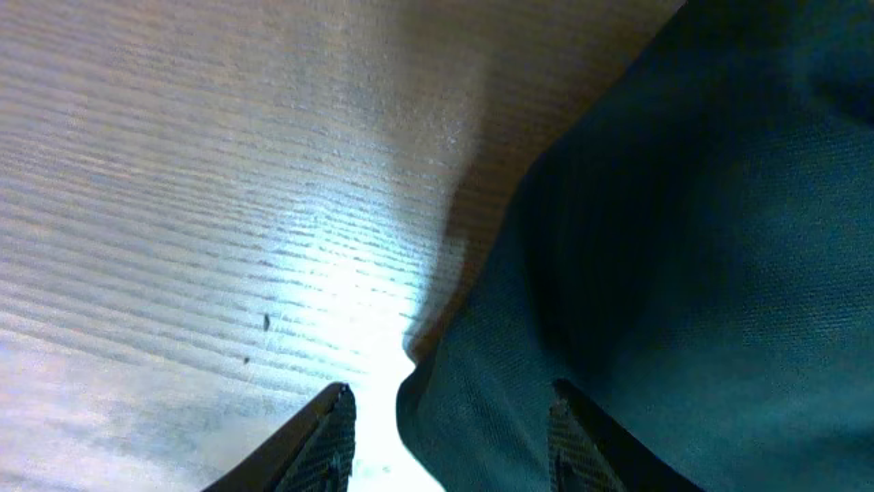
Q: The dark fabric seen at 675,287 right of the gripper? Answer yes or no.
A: Yes.
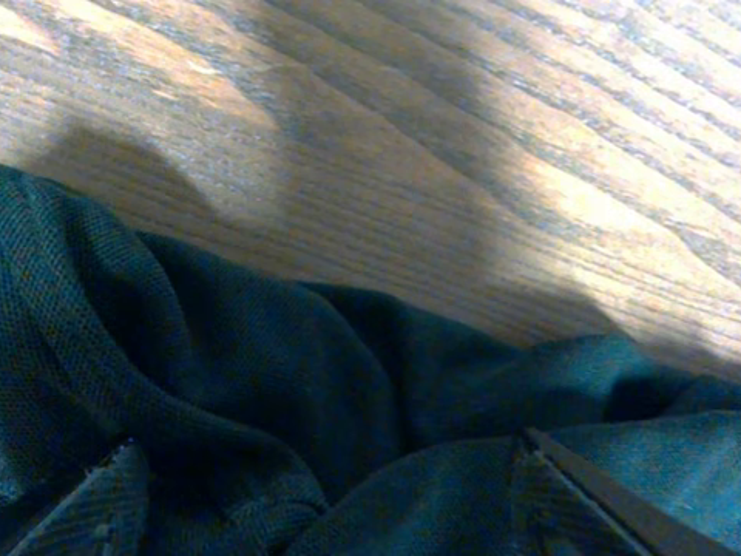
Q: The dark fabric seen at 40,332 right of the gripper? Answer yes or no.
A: No.
